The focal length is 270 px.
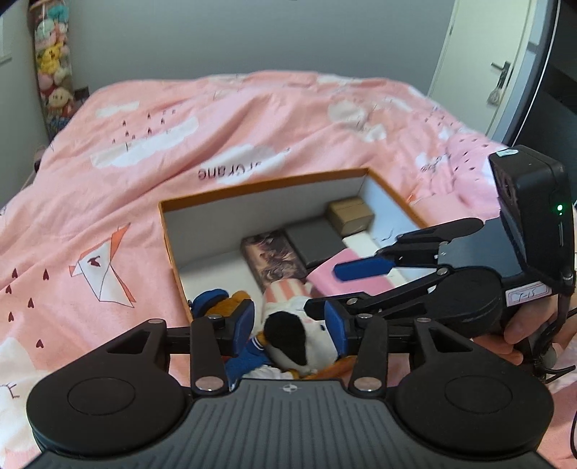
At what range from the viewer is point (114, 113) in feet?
1.882

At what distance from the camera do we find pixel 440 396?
0.048 m

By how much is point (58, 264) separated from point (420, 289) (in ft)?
1.314

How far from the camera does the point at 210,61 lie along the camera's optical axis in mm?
1505

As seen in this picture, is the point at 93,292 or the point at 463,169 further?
the point at 463,169

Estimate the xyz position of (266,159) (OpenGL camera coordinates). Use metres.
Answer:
(-0.042, 0.148, -0.474)

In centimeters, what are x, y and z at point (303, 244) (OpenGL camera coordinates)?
(1.9, -0.5, -35.8)

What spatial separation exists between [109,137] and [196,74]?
4.580ft

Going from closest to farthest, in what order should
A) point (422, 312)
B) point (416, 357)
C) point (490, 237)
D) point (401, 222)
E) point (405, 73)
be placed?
point (416, 357) < point (422, 312) < point (490, 237) < point (401, 222) < point (405, 73)

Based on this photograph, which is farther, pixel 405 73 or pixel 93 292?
pixel 405 73

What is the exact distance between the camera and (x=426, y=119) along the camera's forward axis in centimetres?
90.5

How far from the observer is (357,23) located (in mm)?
1511

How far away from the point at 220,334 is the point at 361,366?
60 millimetres

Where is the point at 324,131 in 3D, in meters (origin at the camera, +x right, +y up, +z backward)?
(0.072, 0.221, -0.511)

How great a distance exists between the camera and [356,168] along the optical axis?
14.43 inches

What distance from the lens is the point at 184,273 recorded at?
1.073 ft

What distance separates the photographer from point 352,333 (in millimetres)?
105

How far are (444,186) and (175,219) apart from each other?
1.868 feet

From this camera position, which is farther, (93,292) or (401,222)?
(401,222)

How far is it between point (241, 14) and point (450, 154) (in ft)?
5.385

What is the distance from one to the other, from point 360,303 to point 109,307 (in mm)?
266

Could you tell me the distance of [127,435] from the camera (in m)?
0.036

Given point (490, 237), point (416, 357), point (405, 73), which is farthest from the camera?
point (405, 73)
